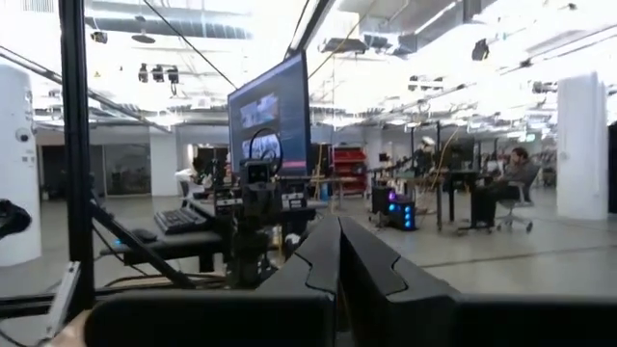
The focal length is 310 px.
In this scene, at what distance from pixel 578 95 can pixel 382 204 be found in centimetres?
341.8

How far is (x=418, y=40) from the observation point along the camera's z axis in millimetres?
4550

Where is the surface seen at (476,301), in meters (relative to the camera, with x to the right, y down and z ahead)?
(0.019, 0.014, 0.034)

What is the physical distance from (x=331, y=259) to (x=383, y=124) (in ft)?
20.095

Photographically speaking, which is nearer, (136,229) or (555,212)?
(136,229)

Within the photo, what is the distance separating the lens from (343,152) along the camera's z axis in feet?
19.220

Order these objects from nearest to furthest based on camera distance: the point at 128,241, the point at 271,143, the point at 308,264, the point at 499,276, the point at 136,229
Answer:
the point at 308,264 < the point at 128,241 < the point at 136,229 < the point at 271,143 < the point at 499,276

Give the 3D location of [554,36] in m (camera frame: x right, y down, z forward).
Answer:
(3.488, -1.967, 4.412)

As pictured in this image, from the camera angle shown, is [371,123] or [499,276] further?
[371,123]

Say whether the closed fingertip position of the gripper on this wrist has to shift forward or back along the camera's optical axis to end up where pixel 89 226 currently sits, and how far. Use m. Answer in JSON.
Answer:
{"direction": "forward", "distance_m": 0.578}

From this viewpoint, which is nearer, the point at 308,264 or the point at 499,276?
the point at 308,264

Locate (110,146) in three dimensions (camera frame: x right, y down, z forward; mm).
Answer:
(-3336, -468, 5235)

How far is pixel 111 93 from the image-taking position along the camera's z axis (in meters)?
5.156

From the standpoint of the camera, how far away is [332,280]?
0.207ft

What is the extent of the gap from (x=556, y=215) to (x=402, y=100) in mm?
3239

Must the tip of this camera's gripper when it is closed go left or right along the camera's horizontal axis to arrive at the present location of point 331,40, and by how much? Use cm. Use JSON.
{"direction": "right", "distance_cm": 31.0}

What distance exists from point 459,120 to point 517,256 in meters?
2.851

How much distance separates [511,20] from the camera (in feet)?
13.637

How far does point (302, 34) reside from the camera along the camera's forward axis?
4217 mm

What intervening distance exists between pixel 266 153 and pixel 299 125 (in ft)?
0.814

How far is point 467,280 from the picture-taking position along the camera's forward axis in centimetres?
305.7

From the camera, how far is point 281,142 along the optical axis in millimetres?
1173

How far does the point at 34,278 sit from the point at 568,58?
24.176 feet

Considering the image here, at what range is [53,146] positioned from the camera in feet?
16.459

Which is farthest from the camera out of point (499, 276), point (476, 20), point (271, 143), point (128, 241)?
point (476, 20)

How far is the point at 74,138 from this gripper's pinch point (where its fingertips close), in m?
0.772

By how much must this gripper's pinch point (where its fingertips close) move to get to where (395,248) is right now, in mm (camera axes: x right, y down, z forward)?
(1127, 942, 3992)
